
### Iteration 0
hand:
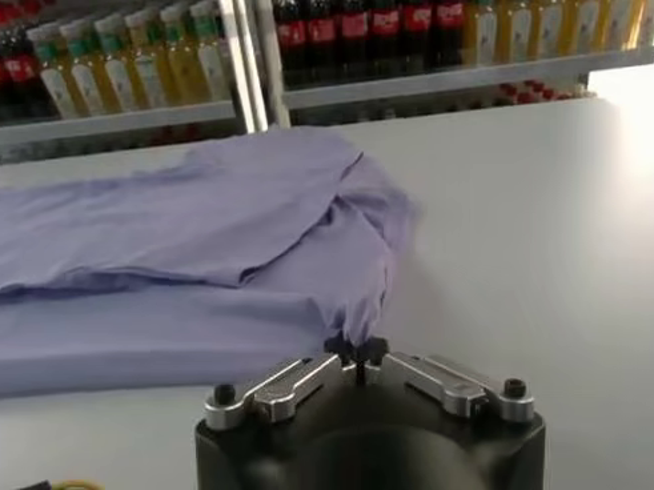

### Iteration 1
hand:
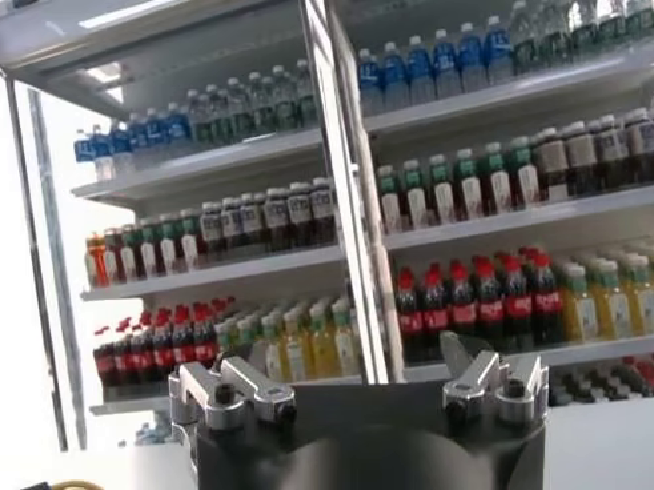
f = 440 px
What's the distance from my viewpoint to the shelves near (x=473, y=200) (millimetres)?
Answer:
1164 mm
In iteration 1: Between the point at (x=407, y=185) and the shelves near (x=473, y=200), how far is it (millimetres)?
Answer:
183 mm
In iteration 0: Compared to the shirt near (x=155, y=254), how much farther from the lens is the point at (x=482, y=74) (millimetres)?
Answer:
662 mm
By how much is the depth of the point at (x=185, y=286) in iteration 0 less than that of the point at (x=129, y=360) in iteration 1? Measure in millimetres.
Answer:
1075 mm
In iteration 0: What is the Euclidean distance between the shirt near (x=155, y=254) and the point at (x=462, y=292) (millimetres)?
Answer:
218 mm
